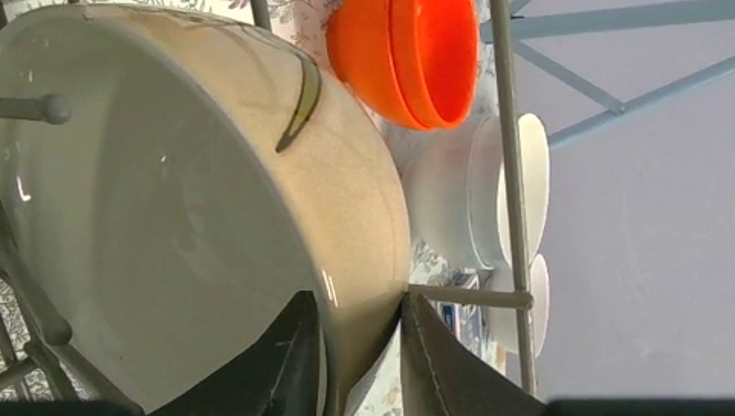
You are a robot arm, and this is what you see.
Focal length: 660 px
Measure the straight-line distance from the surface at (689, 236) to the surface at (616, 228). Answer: 7.8 centimetres.
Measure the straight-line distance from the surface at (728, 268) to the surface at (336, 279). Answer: 71.6 centimetres.
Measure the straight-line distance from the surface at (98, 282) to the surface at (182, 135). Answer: 5.4 centimetres.
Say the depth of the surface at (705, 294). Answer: 72.5 centimetres.
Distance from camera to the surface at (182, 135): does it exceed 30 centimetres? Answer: No.
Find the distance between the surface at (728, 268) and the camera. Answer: 71.0 centimetres.
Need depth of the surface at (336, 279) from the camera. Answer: 11.8 centimetres.
